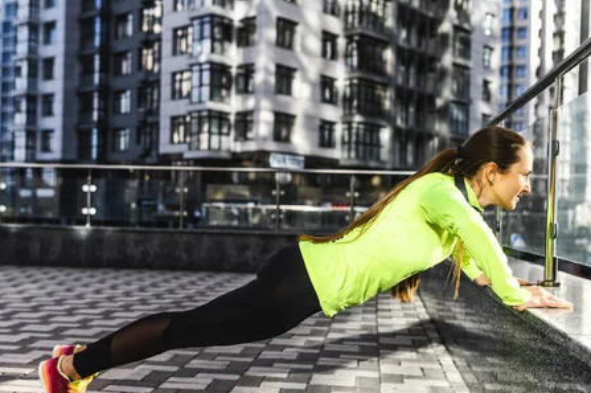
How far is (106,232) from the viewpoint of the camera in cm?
1332

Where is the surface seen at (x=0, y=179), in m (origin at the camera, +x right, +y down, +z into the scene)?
(-5.34, -0.31, 13.62)

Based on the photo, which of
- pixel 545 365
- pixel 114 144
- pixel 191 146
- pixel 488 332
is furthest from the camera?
pixel 114 144

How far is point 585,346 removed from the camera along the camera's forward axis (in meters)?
2.09

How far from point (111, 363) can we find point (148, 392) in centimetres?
102

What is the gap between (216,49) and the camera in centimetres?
4287

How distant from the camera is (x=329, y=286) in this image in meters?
2.97

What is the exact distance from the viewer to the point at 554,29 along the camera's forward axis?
24.7 feet

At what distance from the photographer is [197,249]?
43.3 feet

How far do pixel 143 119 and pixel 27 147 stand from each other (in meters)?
11.3

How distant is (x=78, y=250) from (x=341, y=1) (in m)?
36.6

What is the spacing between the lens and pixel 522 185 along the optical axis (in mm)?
3036

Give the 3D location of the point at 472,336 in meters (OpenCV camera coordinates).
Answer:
(1.08, 0.85, 4.57)

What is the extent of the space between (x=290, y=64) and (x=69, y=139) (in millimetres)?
19375

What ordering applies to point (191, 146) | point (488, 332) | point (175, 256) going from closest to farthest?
point (488, 332) → point (175, 256) → point (191, 146)

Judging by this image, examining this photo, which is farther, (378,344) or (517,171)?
(378,344)

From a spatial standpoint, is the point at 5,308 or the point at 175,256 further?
the point at 175,256

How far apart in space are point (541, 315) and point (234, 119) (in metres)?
40.9

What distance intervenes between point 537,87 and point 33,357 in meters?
3.75

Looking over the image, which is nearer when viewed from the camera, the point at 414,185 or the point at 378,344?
the point at 414,185

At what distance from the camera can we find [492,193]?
307 cm

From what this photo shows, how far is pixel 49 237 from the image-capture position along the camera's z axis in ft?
43.7

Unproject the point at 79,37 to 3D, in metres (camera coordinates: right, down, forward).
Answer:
(-15.62, -11.49, 54.91)
